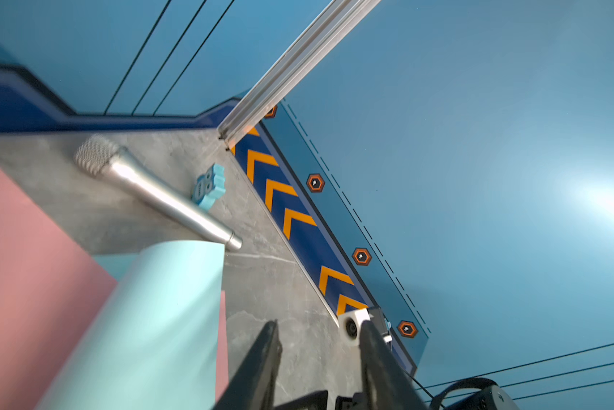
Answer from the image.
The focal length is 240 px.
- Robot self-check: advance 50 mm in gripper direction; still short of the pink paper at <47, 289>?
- yes
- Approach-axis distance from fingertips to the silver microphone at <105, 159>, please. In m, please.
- 0.211 m
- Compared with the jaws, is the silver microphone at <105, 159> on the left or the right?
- left
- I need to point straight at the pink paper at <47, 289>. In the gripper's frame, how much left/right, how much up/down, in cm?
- left by 25.7 cm, down by 8.8 cm
